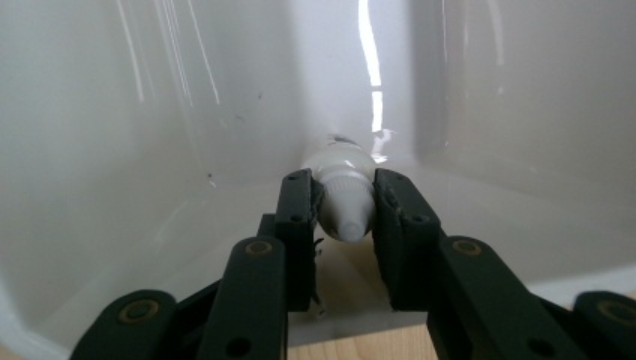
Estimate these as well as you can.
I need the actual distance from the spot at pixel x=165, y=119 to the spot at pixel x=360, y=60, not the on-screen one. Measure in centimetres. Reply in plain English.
In the real scene, the spot at pixel x=165, y=119 and the spot at pixel x=360, y=60 are separated by 11.5 centimetres, point to point.
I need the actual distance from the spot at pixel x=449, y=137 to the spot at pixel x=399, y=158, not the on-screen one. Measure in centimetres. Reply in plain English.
In the real scene, the spot at pixel x=449, y=137 and the spot at pixel x=399, y=158 are separated by 3.2 centimetres, point to point.
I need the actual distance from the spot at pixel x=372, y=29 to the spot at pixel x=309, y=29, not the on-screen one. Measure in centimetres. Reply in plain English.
In the real scene, the spot at pixel x=372, y=29 and the spot at pixel x=309, y=29 are separated by 3.5 centimetres, point to point.
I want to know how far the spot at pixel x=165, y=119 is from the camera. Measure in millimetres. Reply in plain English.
The z-distance from the camera to the spot at pixel x=165, y=119 is 182 millimetres.
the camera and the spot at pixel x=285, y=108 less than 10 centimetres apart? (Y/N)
N
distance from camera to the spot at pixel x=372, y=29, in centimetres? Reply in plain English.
The estimated depth of the spot at pixel x=372, y=29 from the camera is 18.1 centimetres.
